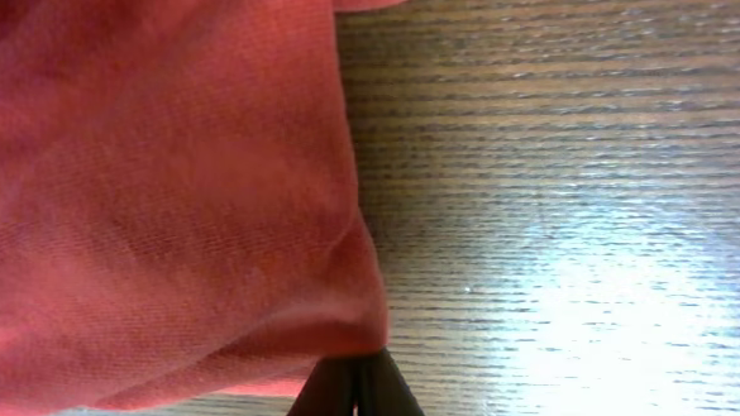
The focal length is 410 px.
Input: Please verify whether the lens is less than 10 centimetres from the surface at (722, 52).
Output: yes
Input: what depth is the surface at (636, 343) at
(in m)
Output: 0.091
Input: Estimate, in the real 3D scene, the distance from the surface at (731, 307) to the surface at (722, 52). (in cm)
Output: 5.2
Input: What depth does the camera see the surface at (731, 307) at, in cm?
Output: 8.7
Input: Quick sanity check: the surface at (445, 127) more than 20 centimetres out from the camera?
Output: no
